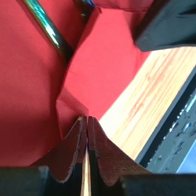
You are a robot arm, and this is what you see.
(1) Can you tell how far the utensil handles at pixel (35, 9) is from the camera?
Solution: roughly 0.096 meters
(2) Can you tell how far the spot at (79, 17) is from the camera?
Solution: roughly 0.117 meters
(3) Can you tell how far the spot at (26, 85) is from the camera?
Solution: roughly 0.110 meters
